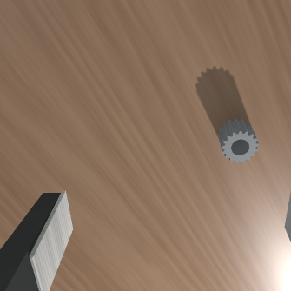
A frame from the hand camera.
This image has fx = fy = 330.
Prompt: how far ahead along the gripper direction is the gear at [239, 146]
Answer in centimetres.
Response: Something like 13.0 cm.

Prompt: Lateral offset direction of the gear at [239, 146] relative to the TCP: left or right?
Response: Right.

